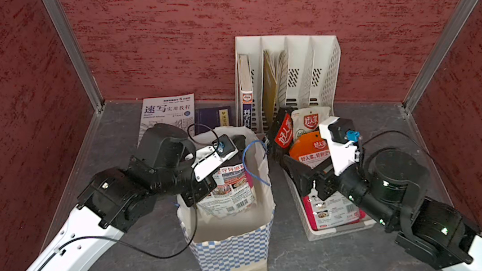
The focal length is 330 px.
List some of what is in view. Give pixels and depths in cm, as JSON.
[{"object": "brown folders in organizer", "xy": [274, 75], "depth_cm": 98.6}, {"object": "dark blue book", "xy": [204, 118], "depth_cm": 117.1}, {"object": "blue white upright book", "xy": [246, 85], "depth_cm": 93.4}]
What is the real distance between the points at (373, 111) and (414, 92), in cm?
16.5
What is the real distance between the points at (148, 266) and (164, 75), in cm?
64.6
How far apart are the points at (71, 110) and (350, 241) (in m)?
0.97
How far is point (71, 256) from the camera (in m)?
0.41
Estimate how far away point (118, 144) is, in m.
1.13
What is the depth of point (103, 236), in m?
0.42
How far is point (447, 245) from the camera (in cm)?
43.2
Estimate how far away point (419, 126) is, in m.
1.23
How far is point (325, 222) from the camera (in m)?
0.87
